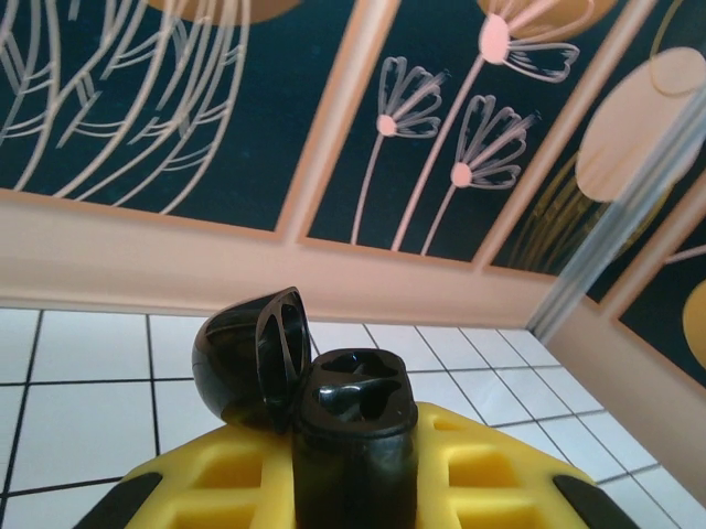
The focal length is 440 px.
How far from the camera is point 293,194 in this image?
20.62 inches

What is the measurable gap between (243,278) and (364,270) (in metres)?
0.177

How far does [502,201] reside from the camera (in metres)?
0.672

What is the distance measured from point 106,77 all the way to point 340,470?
1.427 feet

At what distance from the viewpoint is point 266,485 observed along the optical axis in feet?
0.202

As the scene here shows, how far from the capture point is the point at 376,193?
0.571 metres

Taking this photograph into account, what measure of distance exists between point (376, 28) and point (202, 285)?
0.358 metres

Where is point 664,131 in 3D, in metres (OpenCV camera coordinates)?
(0.529, -0.228, 0.728)

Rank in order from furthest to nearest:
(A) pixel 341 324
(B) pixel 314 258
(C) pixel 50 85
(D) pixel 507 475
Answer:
(A) pixel 341 324 > (B) pixel 314 258 > (C) pixel 50 85 > (D) pixel 507 475

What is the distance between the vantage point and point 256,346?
6.7 centimetres

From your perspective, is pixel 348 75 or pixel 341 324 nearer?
pixel 348 75

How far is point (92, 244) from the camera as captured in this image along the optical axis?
46.2 cm

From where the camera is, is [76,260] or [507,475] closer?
[507,475]

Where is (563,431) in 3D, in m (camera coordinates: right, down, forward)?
(0.306, 0.237, 0.624)

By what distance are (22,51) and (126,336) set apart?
273 millimetres

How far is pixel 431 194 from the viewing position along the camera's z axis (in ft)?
1.997

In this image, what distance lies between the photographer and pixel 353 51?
0.454 m

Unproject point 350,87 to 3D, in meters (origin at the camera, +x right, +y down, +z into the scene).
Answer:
(-0.001, -0.196, 0.475)

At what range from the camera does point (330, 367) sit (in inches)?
3.56

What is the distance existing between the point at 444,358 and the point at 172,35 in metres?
0.535

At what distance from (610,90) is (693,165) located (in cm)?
23.3

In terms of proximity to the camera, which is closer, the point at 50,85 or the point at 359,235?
the point at 50,85

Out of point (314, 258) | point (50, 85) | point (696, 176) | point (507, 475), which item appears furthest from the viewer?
point (696, 176)
